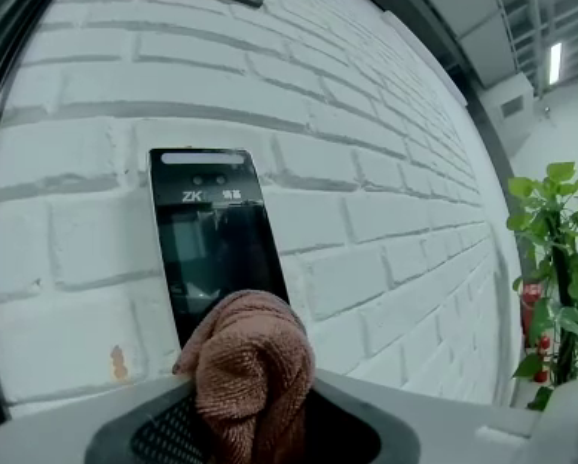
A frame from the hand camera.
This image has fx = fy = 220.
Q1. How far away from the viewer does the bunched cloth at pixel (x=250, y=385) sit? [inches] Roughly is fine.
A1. approx. 3in

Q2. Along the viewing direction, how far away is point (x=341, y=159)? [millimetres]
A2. approx. 267mm

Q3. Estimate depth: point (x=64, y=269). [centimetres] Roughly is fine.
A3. approx. 9cm

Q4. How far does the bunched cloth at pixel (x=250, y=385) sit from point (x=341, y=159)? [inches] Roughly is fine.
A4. approx. 10in

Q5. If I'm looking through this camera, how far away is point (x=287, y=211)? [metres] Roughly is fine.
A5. approx. 0.20m

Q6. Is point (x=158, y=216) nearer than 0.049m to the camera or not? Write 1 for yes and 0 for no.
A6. 0

